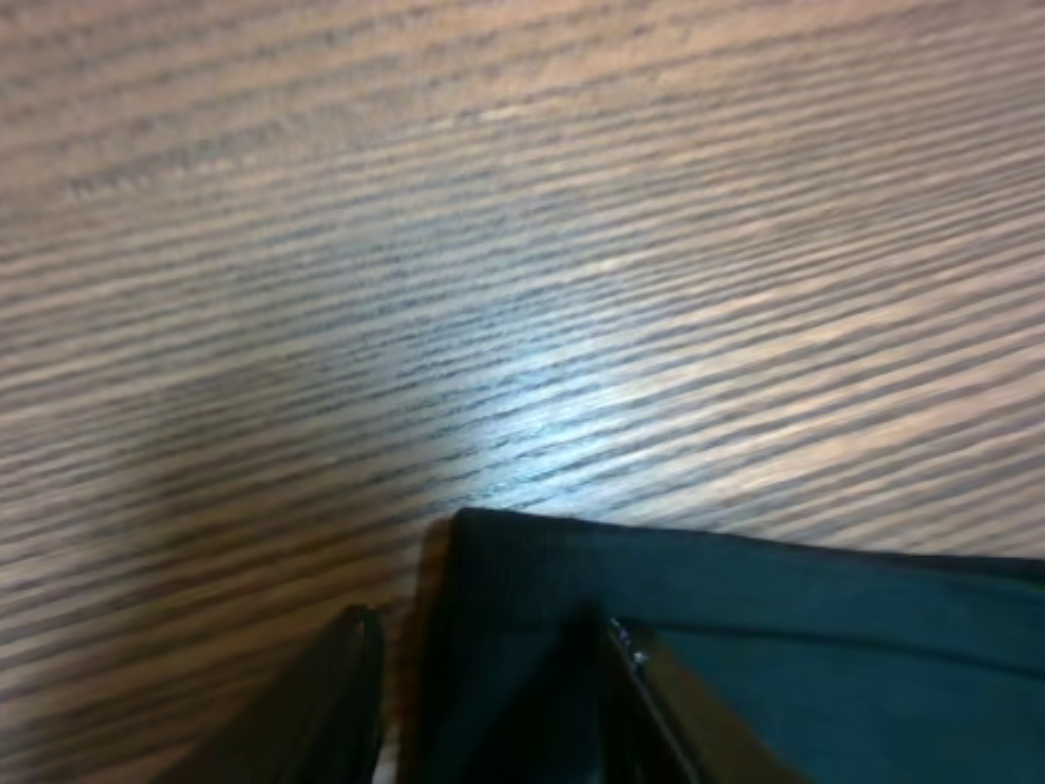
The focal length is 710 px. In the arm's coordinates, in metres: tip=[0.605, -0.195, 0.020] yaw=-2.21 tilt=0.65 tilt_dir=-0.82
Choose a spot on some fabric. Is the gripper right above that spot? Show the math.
Fabric: at (913, 667)
Where the gripper would land: (475, 627)
Offset right in the image ≈ 0.075 m
Offset up in the image ≈ -0.008 m
Image right, in the arm's axes = (cos(yaw), sin(yaw)) = (cos(-2.21), sin(-2.21)) = (-0.597, -0.803)
Image up, in the arm's axes = (-sin(yaw), cos(yaw)) = (0.803, -0.597)
Move = offset right × image right + offset up × image up = 0.075 × (-0.597, -0.803) + (-0.008) × (0.803, -0.597) = (-0.051, -0.055) m
Target = tip + move = (0.605, -0.195) + (-0.051, -0.055) = (0.554, -0.250) m
Length of the move = √((-0.051)² + (-0.055)²) = 0.075 m
Lined up (within 0.02 m)? 0.075 ≥ 0.02, so no
